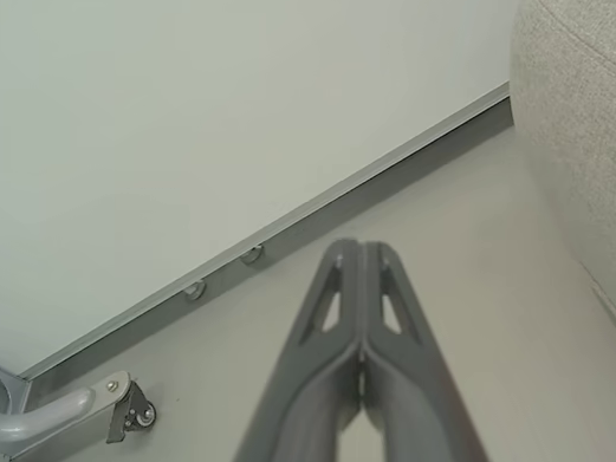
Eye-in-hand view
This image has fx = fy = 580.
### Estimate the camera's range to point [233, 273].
Point [233, 273] sits about 90.9 centimetres away.

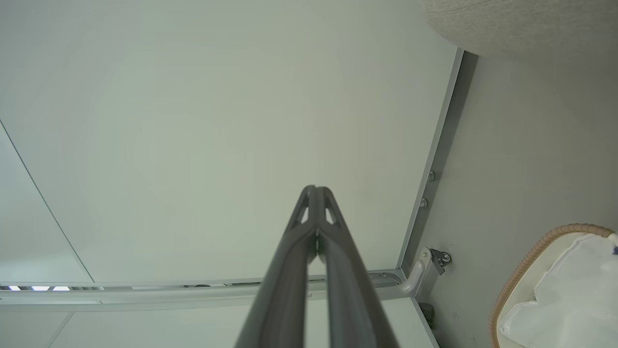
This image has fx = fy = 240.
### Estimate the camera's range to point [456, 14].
Point [456, 14] sits about 24.4 centimetres away.

